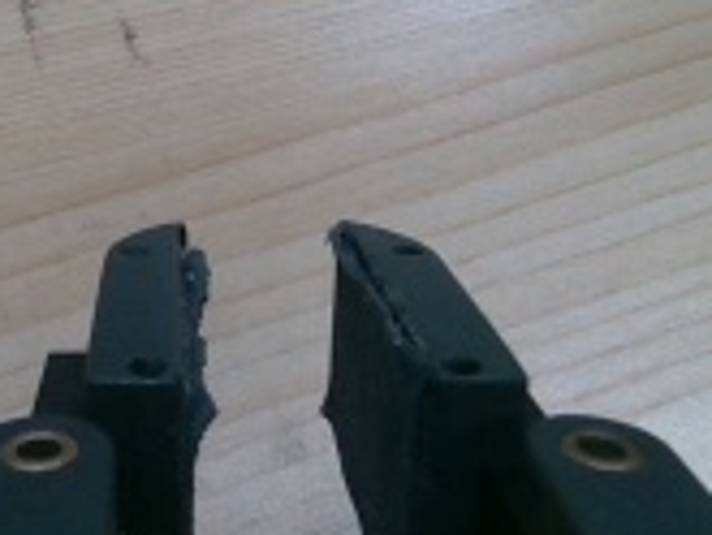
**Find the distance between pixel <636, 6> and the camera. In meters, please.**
0.222 meters

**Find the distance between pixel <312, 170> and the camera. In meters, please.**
0.186 meters

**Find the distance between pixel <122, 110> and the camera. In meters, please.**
0.190 meters

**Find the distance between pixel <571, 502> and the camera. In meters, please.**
0.071 meters

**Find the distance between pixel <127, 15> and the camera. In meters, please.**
0.206 meters

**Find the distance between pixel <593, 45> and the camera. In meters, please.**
0.214 meters

